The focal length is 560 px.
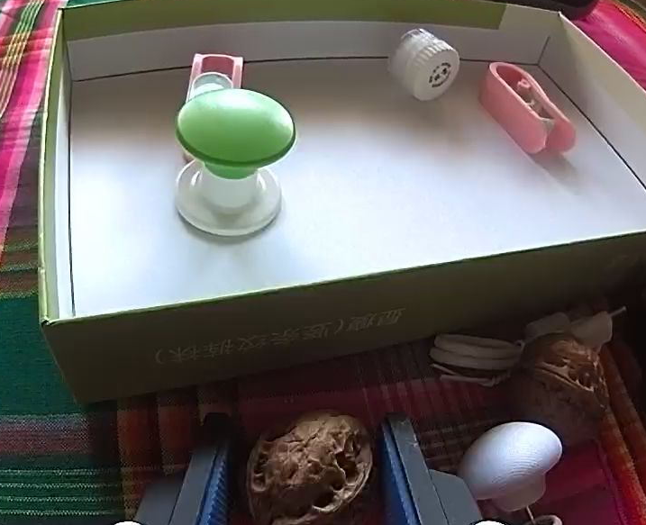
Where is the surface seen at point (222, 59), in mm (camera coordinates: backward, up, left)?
(-190, 74, 36)

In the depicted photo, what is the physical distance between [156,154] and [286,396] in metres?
0.096

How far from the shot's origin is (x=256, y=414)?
5.15 inches

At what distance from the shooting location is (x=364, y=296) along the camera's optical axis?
0.119 m

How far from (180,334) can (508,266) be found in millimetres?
78

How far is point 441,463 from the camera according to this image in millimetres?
130

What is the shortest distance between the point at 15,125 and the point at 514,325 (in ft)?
0.619

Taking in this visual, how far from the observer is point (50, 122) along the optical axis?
0.140 meters

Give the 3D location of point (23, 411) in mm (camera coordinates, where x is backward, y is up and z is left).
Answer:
(-120, -36, 74)

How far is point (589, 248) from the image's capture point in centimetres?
13.8

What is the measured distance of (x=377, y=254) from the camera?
16.8cm

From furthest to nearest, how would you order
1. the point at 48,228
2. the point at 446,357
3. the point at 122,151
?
the point at 122,151, the point at 446,357, the point at 48,228

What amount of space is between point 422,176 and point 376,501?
12.1 centimetres

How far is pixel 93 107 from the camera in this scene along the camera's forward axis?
0.192 meters

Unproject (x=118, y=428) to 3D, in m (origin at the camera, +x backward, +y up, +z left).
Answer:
(-0.122, -0.039, 0.049)

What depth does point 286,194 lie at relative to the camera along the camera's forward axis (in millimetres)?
178

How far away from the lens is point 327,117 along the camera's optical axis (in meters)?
0.208

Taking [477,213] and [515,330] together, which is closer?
[515,330]

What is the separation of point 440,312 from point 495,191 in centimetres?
8.0

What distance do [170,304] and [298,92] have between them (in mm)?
139

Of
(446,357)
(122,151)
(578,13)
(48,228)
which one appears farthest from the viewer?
(578,13)

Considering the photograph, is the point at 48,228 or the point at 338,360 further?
the point at 338,360

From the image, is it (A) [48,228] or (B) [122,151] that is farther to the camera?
(B) [122,151]
